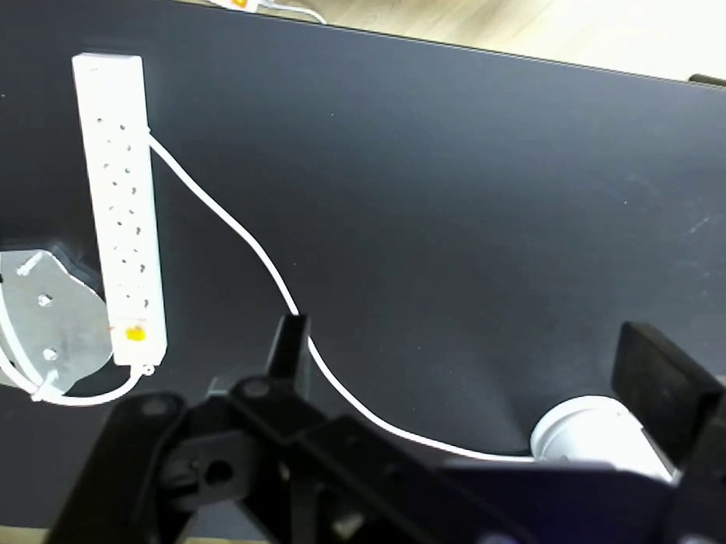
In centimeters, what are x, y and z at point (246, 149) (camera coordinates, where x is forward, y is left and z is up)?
(58.8, 12.0, 12.7)

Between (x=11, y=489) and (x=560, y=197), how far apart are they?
2.584ft

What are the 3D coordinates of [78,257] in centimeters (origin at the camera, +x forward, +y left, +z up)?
(62.5, 31.2, 1.5)

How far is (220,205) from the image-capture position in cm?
61.0

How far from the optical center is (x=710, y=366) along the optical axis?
2.422ft

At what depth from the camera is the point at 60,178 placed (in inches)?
23.40

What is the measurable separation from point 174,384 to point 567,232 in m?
0.501

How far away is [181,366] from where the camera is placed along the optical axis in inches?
27.23

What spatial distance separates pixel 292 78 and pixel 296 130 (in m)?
0.050

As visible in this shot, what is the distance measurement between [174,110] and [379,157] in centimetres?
21.2

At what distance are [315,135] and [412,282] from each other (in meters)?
0.200

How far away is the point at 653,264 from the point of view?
0.667m

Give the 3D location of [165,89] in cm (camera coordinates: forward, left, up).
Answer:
(56.5, 19.5, 18.1)

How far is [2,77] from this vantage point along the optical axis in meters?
0.554

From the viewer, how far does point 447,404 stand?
740 mm

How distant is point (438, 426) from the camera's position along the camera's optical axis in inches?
29.72

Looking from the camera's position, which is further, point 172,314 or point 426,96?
point 172,314

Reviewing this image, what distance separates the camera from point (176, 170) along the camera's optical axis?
58.9 centimetres

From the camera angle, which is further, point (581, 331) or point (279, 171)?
point (581, 331)

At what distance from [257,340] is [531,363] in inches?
13.43

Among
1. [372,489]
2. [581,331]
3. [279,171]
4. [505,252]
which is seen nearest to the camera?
[372,489]

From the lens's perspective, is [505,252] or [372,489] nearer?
[372,489]

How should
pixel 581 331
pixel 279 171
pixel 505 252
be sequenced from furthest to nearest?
pixel 581 331
pixel 505 252
pixel 279 171
